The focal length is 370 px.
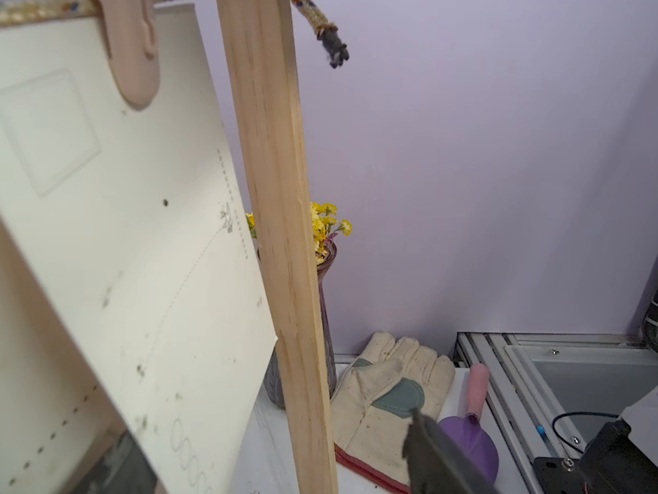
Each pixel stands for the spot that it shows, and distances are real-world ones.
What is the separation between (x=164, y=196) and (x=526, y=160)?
558mm

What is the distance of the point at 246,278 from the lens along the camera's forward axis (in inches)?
6.19

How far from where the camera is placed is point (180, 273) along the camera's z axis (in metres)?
0.112

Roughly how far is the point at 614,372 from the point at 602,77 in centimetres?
39.9

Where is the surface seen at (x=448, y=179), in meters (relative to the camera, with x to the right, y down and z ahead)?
(0.168, -0.094, 0.558)

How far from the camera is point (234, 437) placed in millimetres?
135

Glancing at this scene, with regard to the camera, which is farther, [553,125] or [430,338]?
[430,338]

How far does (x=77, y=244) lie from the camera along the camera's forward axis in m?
0.072

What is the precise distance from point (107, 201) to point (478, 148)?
0.538 m

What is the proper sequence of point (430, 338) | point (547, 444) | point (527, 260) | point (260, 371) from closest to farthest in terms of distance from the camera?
1. point (260, 371)
2. point (547, 444)
3. point (527, 260)
4. point (430, 338)

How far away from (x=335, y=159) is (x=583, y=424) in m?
0.459

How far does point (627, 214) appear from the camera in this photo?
594mm

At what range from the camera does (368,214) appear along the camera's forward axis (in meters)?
0.575

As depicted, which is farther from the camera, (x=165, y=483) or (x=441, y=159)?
(x=441, y=159)

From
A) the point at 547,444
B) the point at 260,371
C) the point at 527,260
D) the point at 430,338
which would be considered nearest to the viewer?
the point at 260,371

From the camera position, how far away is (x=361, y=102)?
0.505m

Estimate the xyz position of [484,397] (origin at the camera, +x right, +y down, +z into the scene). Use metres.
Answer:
(0.203, 0.187, 0.539)

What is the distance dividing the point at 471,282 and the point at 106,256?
0.622 metres

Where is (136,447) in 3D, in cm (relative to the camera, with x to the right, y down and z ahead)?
(-4.2, 4.0, 7.8)

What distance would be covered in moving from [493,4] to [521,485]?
1.732 ft

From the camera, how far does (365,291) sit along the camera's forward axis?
635 millimetres

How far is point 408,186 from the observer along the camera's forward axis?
55.9 centimetres

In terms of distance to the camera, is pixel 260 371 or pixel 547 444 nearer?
pixel 260 371
